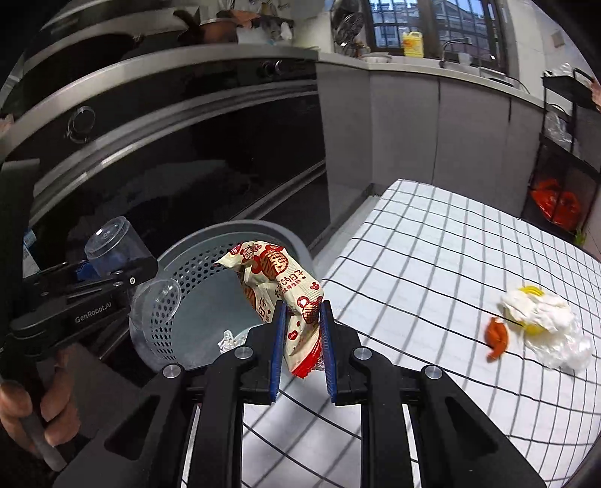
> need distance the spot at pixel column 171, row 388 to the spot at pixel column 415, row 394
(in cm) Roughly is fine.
About 8 cm
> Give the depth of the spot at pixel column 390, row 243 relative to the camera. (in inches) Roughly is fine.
About 13 in
